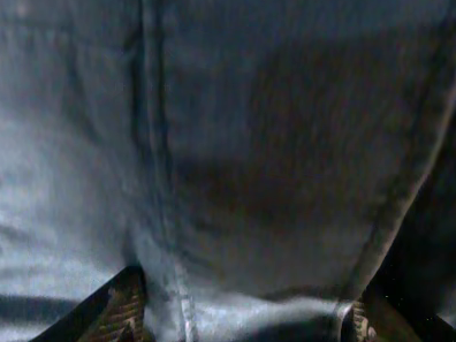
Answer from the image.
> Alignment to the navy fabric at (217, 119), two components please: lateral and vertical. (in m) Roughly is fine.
0.01 metres left, 0.04 metres up
